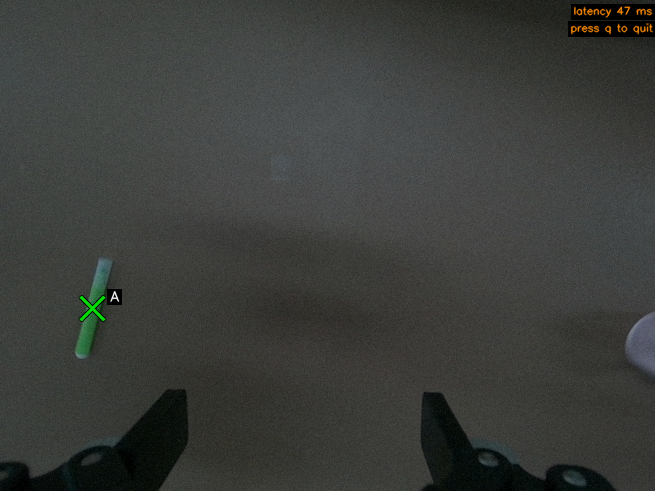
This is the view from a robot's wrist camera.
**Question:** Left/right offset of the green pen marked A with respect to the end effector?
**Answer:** The lateral offset of the green pen marked A from the gripper fingertips is 28.9 cm to the left.

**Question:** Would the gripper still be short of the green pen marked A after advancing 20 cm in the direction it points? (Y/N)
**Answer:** Y

